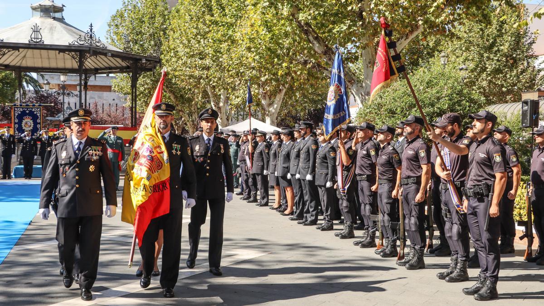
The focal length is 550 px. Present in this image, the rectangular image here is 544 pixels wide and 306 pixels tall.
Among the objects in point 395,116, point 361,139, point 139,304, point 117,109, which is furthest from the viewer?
point 117,109

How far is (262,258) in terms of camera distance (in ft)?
26.9

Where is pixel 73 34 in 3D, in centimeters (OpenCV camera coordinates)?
(-790, -473, 2175)

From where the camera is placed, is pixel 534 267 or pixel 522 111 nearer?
pixel 534 267

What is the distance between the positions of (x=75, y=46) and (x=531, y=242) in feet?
55.2

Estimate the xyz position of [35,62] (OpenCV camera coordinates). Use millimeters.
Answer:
(-11671, -4445, 26906)

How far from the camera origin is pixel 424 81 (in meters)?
14.8

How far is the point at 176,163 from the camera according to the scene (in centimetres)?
644

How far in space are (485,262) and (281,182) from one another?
7893 mm

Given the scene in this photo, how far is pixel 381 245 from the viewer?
8.66m

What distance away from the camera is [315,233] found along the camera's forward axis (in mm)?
10555

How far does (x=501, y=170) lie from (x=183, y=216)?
7.78 m

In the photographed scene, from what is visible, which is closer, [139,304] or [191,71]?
[139,304]

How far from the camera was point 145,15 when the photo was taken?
1713 inches

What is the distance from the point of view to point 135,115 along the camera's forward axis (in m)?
24.3

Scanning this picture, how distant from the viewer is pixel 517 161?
7.50 meters

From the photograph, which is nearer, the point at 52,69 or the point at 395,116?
the point at 395,116

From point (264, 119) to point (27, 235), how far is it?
26.3m

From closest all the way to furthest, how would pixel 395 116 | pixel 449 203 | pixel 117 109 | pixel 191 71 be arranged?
pixel 449 203 < pixel 395 116 < pixel 191 71 < pixel 117 109

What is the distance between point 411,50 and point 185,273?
28607 mm

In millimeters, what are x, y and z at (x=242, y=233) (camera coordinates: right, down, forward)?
(-558, 1531, 10422)

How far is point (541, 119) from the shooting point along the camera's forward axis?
14.9 meters

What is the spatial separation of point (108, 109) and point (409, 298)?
216ft
